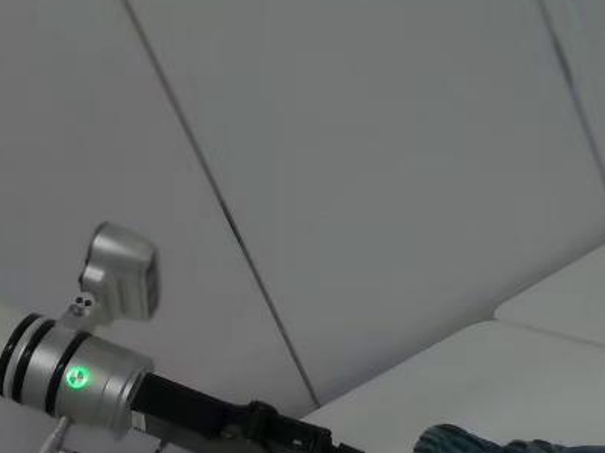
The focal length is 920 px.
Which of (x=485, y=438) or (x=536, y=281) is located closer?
(x=485, y=438)

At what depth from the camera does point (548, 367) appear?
2.493ft

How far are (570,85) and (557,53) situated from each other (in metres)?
0.036

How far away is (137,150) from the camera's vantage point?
0.796 meters

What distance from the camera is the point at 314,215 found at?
2.807ft

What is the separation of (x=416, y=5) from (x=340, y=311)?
29.7 cm

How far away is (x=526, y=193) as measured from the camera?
92.5 centimetres

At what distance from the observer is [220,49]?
0.806 metres

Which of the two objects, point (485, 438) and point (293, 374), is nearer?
point (485, 438)

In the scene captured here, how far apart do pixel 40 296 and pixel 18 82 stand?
179 mm

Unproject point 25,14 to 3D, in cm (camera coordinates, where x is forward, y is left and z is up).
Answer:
(75.6, 22.3, 17.1)

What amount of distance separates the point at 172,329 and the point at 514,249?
356 millimetres

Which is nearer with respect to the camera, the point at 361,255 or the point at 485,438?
the point at 485,438

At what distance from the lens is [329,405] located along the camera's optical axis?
2.910 feet

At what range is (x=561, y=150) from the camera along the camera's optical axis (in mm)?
929

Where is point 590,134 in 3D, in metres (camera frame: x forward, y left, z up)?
(0.936, -0.294, 0.095)

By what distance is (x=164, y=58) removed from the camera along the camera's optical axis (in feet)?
2.600

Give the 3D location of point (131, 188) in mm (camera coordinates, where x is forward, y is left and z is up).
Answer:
(798, 148, 33)

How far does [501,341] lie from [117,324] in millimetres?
353

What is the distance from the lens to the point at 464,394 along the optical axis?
0.781 metres

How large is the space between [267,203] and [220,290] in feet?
0.296
